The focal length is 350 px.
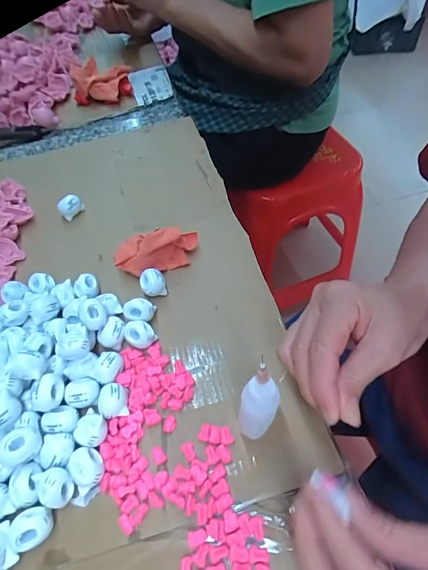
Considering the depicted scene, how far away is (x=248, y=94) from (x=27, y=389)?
1.735ft

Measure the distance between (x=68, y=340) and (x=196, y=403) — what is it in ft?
0.35

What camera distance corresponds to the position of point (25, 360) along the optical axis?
0.825ft

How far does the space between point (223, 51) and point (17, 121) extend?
0.31 meters

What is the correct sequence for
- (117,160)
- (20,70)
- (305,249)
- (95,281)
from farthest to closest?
(305,249) > (20,70) > (117,160) > (95,281)

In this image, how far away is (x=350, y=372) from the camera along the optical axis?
0.703 ft

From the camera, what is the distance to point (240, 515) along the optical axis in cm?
22.2

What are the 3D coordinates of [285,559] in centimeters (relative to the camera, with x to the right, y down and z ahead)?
(4.3, 16.5, 21.2)

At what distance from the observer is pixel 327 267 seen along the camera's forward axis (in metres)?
1.54

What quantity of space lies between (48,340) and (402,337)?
253 mm

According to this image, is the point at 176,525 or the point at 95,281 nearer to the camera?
the point at 176,525

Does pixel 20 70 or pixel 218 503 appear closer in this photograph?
pixel 218 503

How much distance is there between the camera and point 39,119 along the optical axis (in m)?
0.49

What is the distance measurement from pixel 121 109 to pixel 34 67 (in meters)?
0.14

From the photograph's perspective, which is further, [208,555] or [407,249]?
[407,249]

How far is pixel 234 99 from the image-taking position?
22.70 inches

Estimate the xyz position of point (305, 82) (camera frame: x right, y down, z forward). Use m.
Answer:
(0.130, -0.290, 0.503)

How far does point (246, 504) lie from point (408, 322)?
0.15 m

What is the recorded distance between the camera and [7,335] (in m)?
0.28

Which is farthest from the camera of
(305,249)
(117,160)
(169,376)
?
(305,249)

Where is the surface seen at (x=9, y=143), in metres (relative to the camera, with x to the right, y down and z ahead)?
(-0.282, -0.195, 0.484)

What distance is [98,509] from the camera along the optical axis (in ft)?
0.76

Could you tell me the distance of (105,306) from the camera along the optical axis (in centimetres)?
29.9
